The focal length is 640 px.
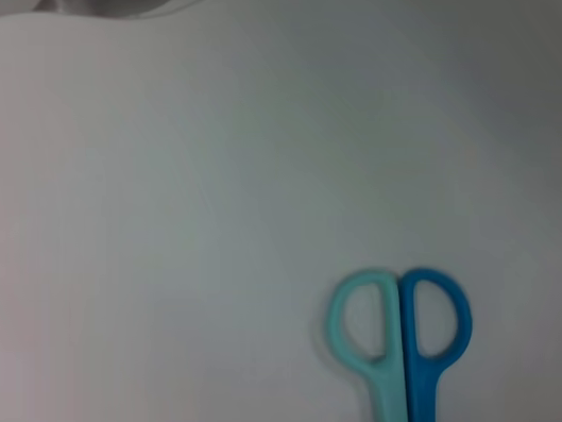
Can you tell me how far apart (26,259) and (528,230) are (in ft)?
0.57

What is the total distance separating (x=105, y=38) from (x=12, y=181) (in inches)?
2.20

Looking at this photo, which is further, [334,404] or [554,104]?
[554,104]

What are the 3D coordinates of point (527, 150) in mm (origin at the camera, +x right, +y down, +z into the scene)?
(94, -23, 244)

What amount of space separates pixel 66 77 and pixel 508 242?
0.17 m

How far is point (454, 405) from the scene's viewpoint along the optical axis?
0.22 meters

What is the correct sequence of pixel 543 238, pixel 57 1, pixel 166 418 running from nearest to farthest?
pixel 166 418 → pixel 543 238 → pixel 57 1

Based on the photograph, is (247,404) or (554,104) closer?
(247,404)

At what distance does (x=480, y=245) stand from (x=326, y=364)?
72 mm

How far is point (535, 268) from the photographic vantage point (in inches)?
9.34

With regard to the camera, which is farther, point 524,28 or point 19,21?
point 524,28

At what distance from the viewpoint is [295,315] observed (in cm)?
21.8

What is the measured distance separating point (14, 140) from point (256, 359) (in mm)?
104

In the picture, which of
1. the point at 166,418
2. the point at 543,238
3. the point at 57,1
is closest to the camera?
the point at 166,418

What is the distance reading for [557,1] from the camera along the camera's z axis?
0.26m

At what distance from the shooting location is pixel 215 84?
0.22m

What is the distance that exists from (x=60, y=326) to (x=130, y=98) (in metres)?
0.08

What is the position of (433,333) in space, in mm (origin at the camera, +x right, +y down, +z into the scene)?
(54, 43, 227)

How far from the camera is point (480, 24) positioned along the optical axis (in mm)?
248

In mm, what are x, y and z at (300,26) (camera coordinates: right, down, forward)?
(7, -67, 233)

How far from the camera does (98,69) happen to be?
217 millimetres

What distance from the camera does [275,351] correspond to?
0.704ft

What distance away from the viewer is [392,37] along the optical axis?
24.0cm
